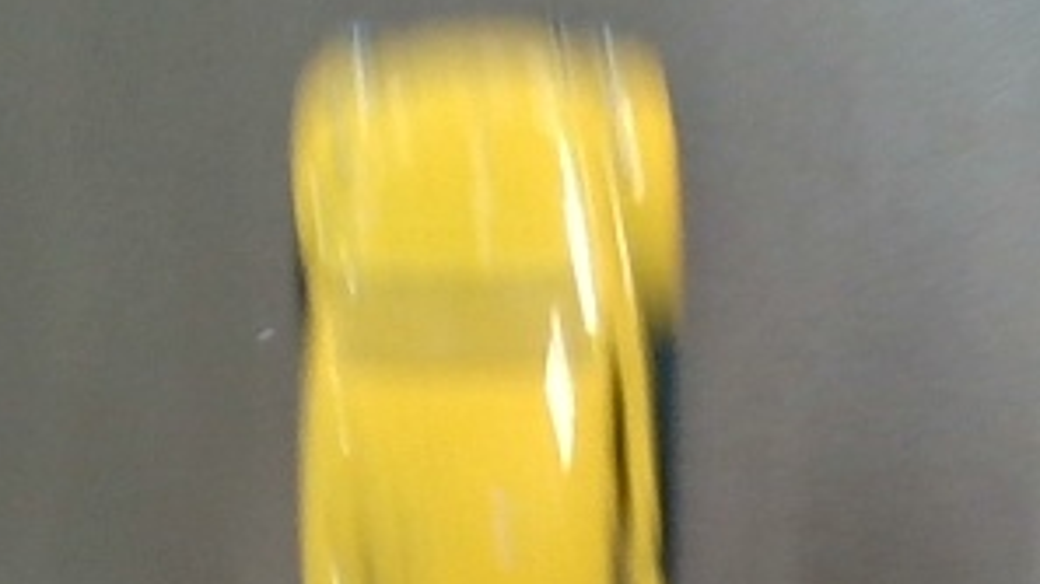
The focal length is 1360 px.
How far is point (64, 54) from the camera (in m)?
0.180
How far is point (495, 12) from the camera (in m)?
0.180
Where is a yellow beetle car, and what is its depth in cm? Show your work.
Position in the image: (488, 463)
Endpoints: (299, 475), (660, 475)
Apparent span = 660 - 299 = 361 px
Physical span ≈ 3.7 cm
Depth = focal length × physical span / apparent span = 1360 × 3.7 / 361 = 13.9 cm
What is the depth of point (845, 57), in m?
0.180
